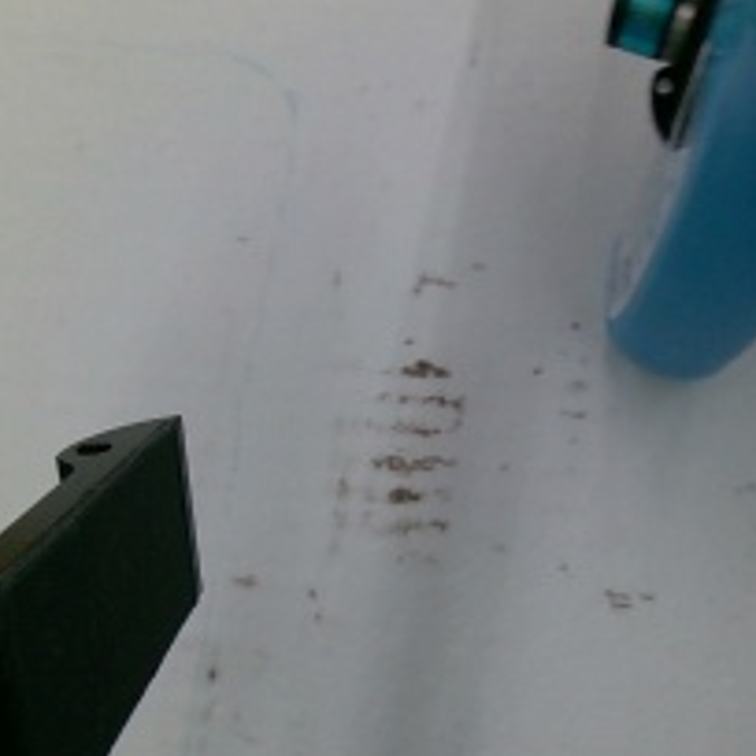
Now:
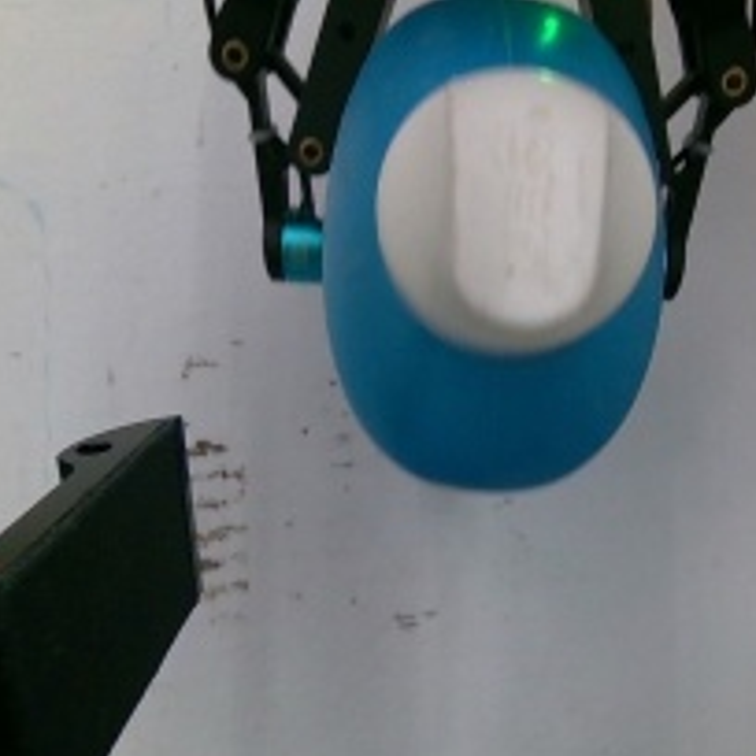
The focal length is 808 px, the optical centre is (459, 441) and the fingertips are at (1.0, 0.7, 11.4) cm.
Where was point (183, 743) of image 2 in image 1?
[341, 691]
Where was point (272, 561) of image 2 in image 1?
[478, 505]
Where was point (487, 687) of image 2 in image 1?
[702, 694]
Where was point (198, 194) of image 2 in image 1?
[462, 112]
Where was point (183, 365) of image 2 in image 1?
[417, 279]
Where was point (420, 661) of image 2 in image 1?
[629, 649]
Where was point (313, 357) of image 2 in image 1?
[559, 294]
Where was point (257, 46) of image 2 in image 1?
out of view
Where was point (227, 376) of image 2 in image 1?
[462, 298]
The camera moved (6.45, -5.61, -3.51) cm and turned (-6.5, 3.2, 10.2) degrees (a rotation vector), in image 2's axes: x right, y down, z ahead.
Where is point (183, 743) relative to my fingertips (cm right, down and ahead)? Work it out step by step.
In image 1: (341, 691)
Lens distortion: small
Corrected for the turn = (341, 691) rotated by (6.5, -3.2, -10.2) degrees = (336, 616)
Disparity in x = 336 - 183 = 153 px
Pixels from centre = 336 - 459 = -123 px
Depth = (focal length * move right - pixels from centre * move ahead) / disparity = (808 * 6.45 - (-123) * (-3.51)) / 153 = (5211.6 - 431.73) / 153 = 4779.87 / 153 = 31.2 cm
Right of the camera = (x - centre x) * depth / focal length = (183 - 459) * 31.2 / 808 = -10.7 cm
Down from the camera = (y - centre y) * depth / focal length = (743 - 441) * 31.2 / 808 = 11.7 cm
From the fingertips = (right, down, depth) - fingertips = (-10.7, 11.7, 31.2) - (1.0, 0.7, 11.4) = (-11.7, 11.0, 19.8) cm
Between the fingers? no
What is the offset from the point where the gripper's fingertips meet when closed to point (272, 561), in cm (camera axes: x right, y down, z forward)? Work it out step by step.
In image 1: (478, 505)
Lens distortion: small
Corrected for the turn = (478, 505) rotated by (6.5, -3.2, -10.2) degrees = (436, 413)
Disparity in x = 436 - 272 = 164 px
Pixels from centre = 436 - 459 = -23 px
Depth = (focal length * move right - pixels from centre * move ahead) / disparity = (808 * 6.45 - (-23) * (-3.51)) / 164 = (5211.6 - 80.73) / 164 = 5130.87 / 164 = 31.3 cm
Right of the camera = (x - centre x) * depth / focal length = (272 - 459) * 31.3 / 808 = -7.2 cm
Down from the camera = (y - centre y) * depth / focal length = (561 - 441) * 31.3 / 808 = 4.6 cm
From the fingertips = (right, down, depth) - fingertips = (-7.2, 4.6, 31.3) - (1.0, 0.7, 11.4) = (-8.2, 3.9, 19.9) cm
Between the fingers? no
